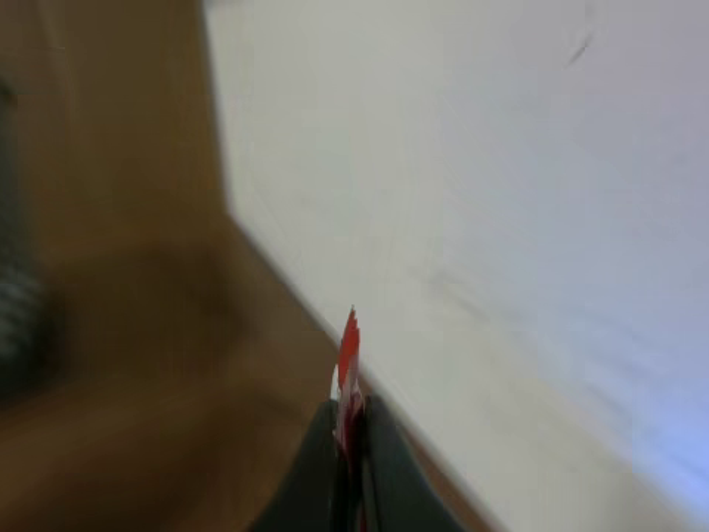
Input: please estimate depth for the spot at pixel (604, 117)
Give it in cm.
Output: 18cm.
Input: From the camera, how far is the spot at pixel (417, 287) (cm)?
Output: 33cm.
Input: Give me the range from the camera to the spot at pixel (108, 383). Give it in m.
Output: 0.46m.
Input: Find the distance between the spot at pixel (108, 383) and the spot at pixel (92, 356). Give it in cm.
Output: 6cm.
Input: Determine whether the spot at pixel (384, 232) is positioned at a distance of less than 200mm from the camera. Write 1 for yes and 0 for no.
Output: 0
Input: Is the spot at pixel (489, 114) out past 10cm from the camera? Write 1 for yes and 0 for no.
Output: 1
